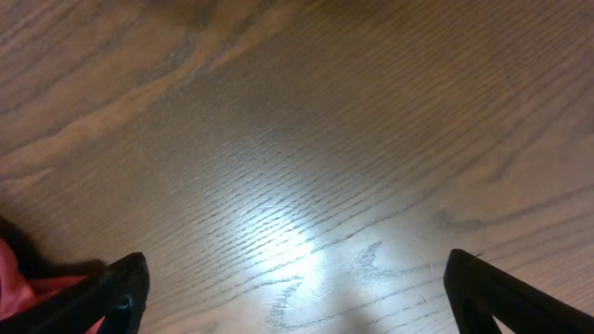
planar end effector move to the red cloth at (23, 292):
left: 8.6 inches, down: 4.8 inches
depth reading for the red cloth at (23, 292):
9.4 inches
